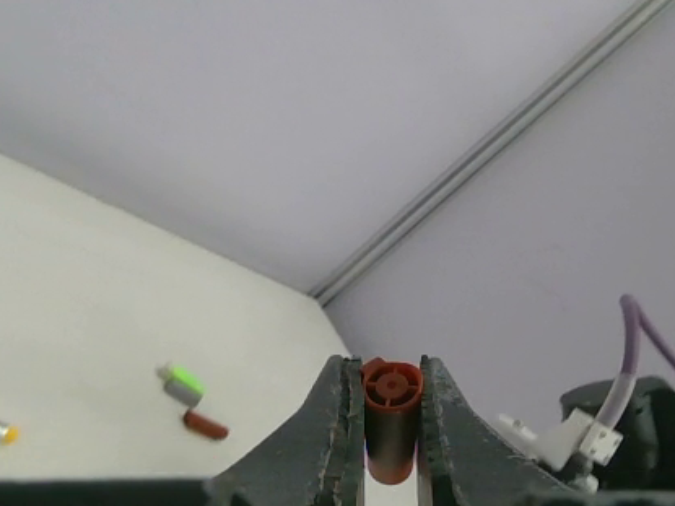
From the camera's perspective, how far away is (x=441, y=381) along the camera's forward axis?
0.122m

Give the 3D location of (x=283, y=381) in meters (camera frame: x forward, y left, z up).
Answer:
(0.717, 0.059, -0.145)

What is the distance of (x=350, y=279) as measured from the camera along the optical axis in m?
1.031

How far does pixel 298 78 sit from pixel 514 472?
706 mm

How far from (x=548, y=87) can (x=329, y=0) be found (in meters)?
0.406

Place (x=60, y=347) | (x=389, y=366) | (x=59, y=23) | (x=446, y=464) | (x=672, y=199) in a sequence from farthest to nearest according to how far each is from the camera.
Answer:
(x=672, y=199) → (x=59, y=23) → (x=60, y=347) → (x=389, y=366) → (x=446, y=464)

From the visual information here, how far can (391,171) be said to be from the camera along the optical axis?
3.040ft

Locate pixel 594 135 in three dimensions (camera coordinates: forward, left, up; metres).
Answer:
(0.893, -0.368, 0.168)

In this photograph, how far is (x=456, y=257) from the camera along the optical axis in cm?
95.3

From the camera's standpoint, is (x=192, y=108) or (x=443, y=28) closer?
(x=192, y=108)

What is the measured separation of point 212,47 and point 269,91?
89mm

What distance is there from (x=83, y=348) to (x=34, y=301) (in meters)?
0.050

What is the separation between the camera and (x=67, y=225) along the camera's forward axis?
615 millimetres

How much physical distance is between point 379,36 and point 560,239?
36.7cm

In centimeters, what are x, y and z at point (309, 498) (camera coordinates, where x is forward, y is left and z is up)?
(7.1, 0.3, -2.8)

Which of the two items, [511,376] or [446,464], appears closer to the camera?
[446,464]

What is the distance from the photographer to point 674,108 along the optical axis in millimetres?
840

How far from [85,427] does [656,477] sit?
0.367 metres

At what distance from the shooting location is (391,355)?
958 mm

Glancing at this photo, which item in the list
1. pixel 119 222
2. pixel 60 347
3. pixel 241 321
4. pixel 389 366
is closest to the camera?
pixel 389 366

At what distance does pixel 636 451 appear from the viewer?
344 mm

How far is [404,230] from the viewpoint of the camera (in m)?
1.005

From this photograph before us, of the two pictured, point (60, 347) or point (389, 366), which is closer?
point (389, 366)
